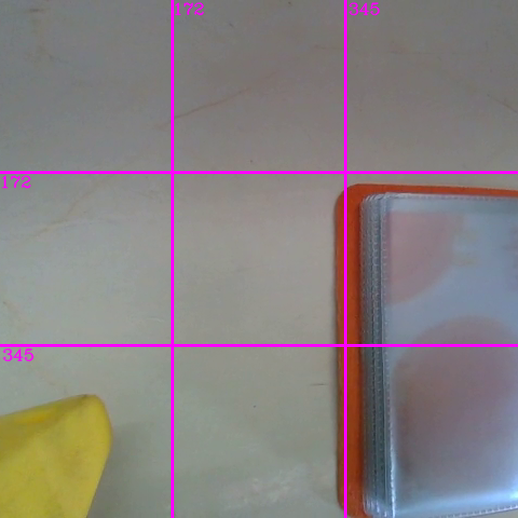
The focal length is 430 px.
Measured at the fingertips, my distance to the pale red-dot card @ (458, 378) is 5.3 centimeters.
